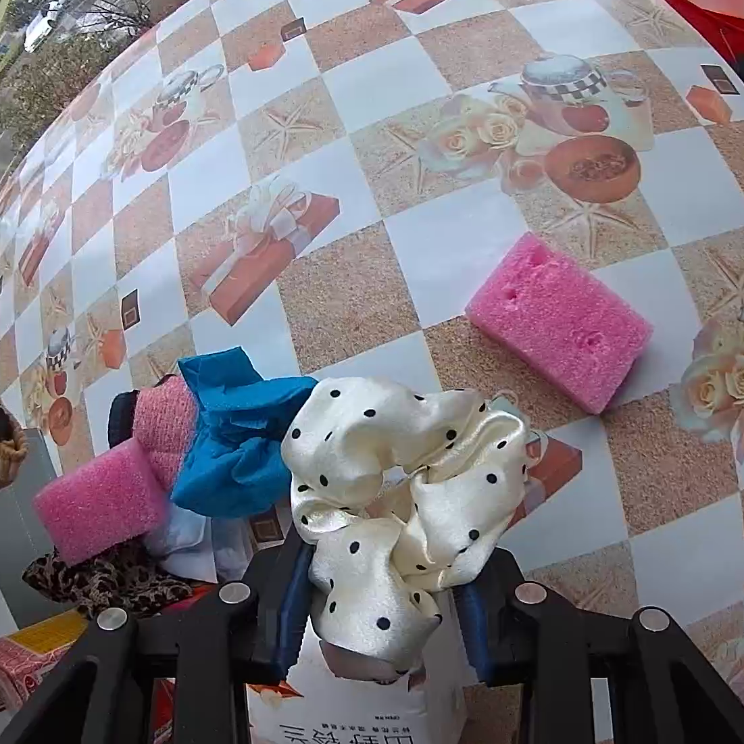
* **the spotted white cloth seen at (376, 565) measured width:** 5.3 cm
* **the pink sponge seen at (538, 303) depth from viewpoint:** 15.6 cm
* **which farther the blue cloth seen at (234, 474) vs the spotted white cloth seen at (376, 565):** The blue cloth
